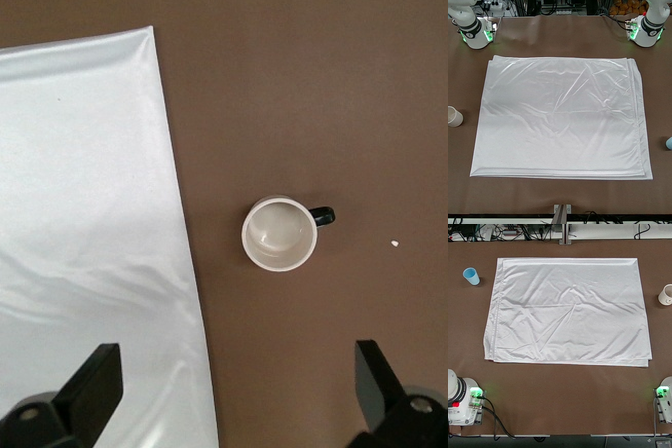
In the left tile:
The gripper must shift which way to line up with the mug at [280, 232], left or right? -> With the gripper as reference, the mug at [280, 232] sits to the right.
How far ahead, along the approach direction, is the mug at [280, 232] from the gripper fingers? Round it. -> The axial distance from the jaws to the mug at [280, 232] is 41 centimeters.
